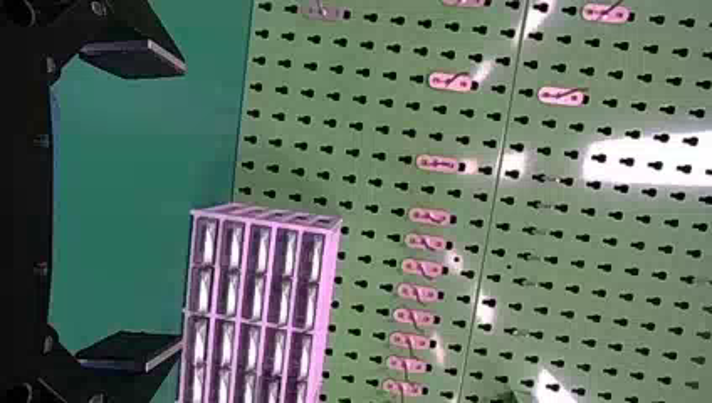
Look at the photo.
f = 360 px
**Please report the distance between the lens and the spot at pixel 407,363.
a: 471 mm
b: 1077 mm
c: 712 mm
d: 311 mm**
c

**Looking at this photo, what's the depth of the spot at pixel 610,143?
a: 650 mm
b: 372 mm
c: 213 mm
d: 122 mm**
a

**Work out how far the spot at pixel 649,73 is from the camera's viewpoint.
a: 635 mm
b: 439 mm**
a

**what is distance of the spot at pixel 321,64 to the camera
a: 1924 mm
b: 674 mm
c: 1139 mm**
b

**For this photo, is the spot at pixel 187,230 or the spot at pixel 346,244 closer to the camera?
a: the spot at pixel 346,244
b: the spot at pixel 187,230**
b

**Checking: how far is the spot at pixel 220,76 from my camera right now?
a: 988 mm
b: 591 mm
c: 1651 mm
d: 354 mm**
b

